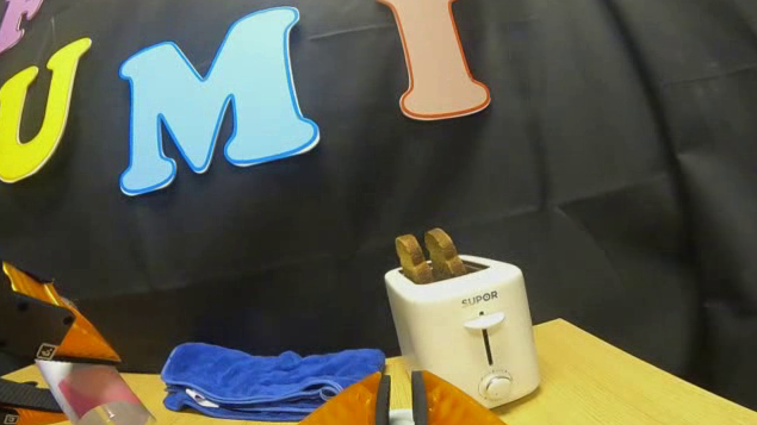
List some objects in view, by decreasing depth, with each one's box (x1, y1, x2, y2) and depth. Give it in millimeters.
blue letter M: [119, 7, 319, 195]; 553 mm
blue towel: [161, 343, 385, 421]; 466 mm
white toaster: [385, 255, 540, 407]; 334 mm

